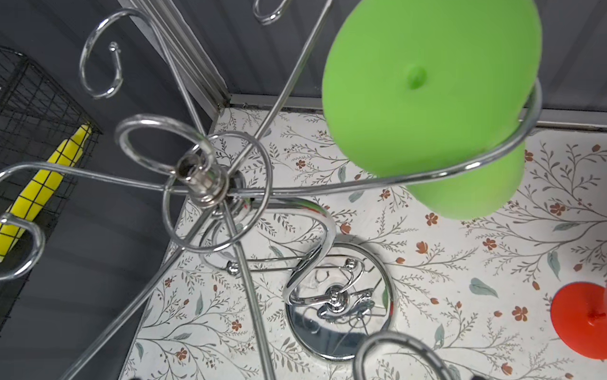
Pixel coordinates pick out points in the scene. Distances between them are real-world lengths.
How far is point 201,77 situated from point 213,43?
0.212ft

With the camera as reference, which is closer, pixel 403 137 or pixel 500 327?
pixel 403 137

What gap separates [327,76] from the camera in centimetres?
14.3

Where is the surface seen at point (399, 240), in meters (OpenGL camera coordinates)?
(0.131, -0.065, -0.432)

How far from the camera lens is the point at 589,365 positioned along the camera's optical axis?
0.33 meters

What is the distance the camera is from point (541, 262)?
37.8 centimetres

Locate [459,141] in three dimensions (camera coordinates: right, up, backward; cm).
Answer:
(5.4, 1.5, -11.2)

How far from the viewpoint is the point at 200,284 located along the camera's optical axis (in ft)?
1.59

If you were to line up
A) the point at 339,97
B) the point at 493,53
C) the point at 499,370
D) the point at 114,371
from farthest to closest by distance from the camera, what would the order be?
the point at 114,371, the point at 499,370, the point at 339,97, the point at 493,53

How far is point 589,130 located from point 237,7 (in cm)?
50.1

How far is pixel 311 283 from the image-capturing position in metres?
0.44

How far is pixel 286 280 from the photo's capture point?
1.485 ft

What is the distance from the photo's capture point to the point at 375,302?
0.41m

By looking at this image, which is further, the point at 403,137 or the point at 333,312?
the point at 333,312

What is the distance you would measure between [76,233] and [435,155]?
0.47 m

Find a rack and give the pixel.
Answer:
(200, 179)

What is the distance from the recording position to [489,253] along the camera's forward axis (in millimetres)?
397

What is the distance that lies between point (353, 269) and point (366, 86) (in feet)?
1.09
